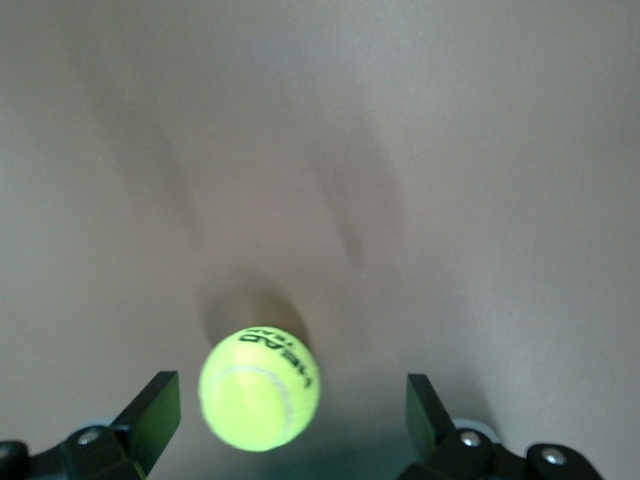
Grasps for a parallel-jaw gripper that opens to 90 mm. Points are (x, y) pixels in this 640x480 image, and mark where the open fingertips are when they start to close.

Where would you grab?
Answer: [[200, 338], [332, 413]]

